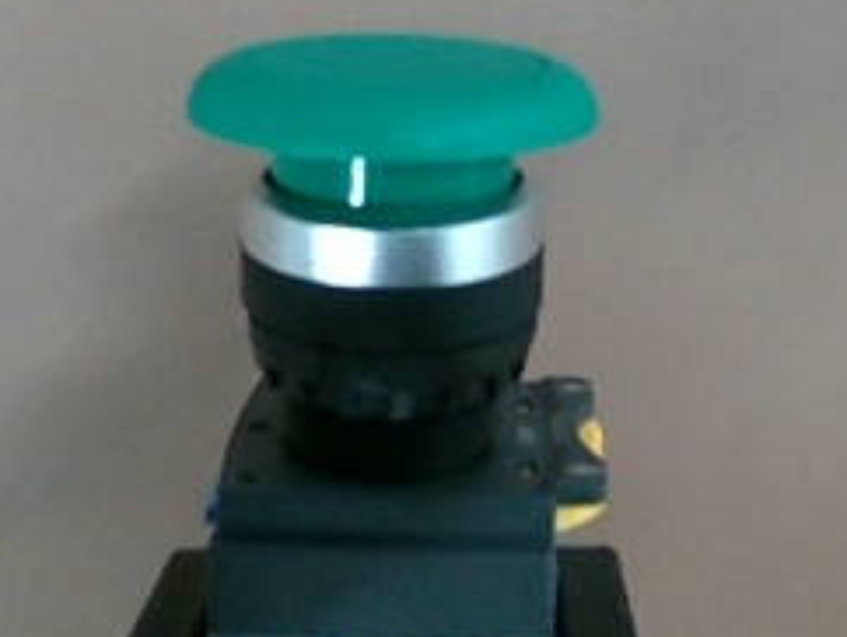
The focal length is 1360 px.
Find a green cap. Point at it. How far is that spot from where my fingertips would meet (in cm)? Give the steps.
Where the fingertips would meet: at (391, 617), depth ≈ 16.4 cm
Green cap: at (393, 110), depth ≈ 12.9 cm
Forward = object depth - fingertip depth = 12.9 - 16.4 = -3.5 cm
Right of the fingertips ≈ 0.3 cm
Down from the fingertips ≈ -6.1 cm
Straight-line distance = sqrt(forward^2 + right^2 + down^2) = sqrt((-3.5)^2 + 0.3^2 + (-6.1)^2) = 7.0 cm
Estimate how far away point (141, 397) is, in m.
0.27
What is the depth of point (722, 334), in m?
0.27
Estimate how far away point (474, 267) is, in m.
0.13
